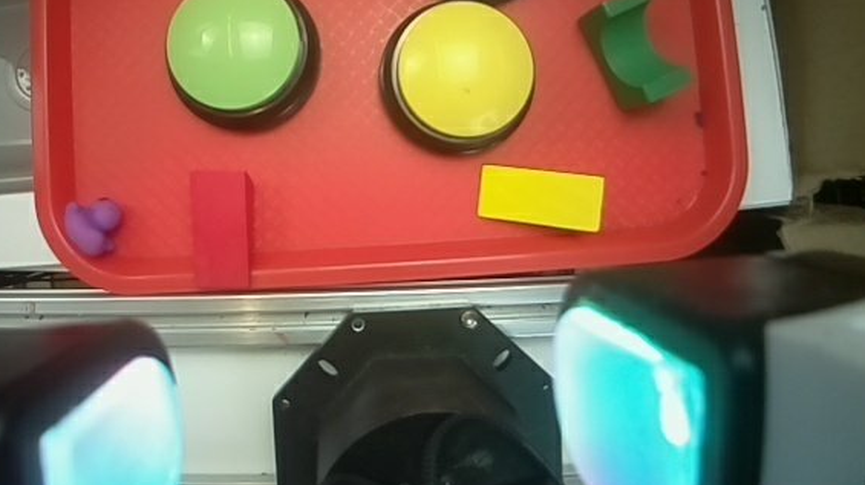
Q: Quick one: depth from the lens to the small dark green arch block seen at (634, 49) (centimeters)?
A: 28.6 cm.
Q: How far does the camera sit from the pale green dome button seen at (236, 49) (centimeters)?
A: 26.5 cm.
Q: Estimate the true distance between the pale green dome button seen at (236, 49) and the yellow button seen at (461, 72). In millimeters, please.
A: 119 mm.
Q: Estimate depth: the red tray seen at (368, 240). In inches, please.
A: 11.5 in.
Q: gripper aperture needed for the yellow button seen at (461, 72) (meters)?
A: 0.074 m.
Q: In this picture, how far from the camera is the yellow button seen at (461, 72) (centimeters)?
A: 26.4 cm.
